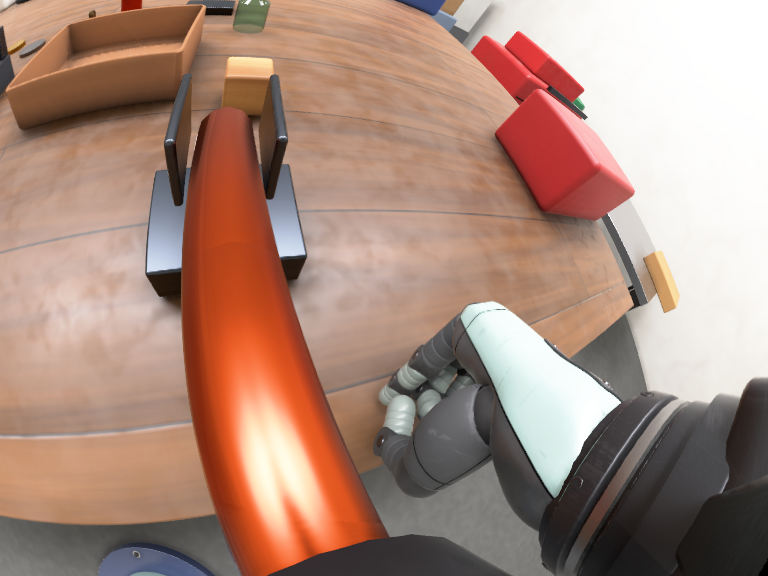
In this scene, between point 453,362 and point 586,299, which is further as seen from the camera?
point 586,299

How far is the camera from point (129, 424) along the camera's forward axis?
11.8 cm

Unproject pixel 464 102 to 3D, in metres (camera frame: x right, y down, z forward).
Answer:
(0.155, -0.357, 0.485)

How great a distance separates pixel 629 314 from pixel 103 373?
351.8 centimetres

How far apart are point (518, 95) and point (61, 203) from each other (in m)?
2.047

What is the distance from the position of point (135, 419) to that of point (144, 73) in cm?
29.7

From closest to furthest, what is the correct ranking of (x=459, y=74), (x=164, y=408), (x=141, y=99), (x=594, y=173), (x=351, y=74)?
(x=164, y=408) → (x=141, y=99) → (x=594, y=173) → (x=351, y=74) → (x=459, y=74)

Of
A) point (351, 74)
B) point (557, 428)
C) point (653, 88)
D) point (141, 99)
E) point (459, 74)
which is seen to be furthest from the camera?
point (653, 88)

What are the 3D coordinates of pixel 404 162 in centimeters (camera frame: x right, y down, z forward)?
(2.3, -14.0, 31.3)

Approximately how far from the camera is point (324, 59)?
1.151 ft

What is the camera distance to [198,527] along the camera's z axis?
57.4 cm

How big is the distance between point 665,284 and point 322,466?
2.111 m

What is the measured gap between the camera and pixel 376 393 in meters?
0.198

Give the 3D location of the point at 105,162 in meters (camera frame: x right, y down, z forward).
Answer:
(-0.240, -0.108, 0.161)

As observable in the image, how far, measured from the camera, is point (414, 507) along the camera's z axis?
2.918 ft

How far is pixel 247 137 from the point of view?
0.097 metres

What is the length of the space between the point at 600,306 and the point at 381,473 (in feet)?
2.859

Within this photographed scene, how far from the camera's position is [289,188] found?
19.1cm

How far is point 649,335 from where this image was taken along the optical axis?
2153mm

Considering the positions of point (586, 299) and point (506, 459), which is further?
point (586, 299)

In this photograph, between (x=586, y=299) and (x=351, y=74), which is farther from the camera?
(x=586, y=299)

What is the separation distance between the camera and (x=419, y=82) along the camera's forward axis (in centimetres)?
44.0

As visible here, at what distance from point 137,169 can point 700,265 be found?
134.91 inches
